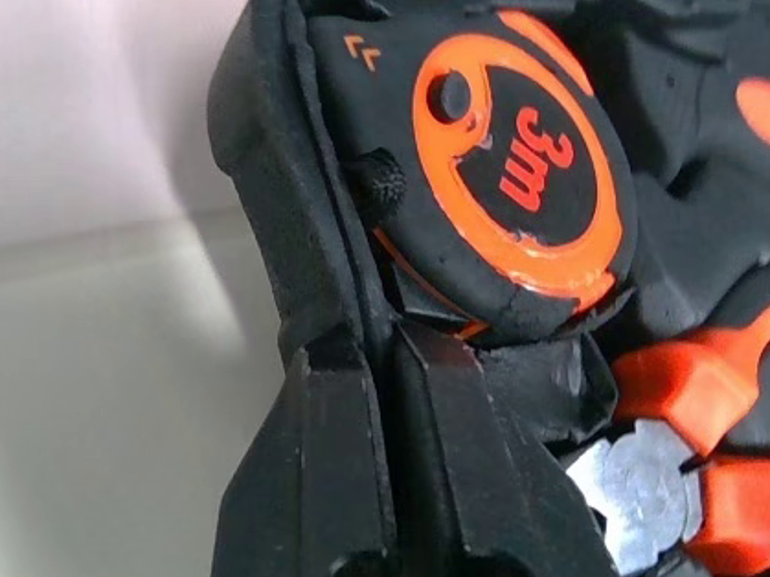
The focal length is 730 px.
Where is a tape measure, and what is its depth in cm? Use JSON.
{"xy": [480, 151], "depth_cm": 10.9}
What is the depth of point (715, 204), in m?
0.15
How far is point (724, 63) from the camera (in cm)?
15.5
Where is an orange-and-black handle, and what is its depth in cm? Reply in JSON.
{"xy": [695, 381], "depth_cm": 11.9}
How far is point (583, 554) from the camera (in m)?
0.06
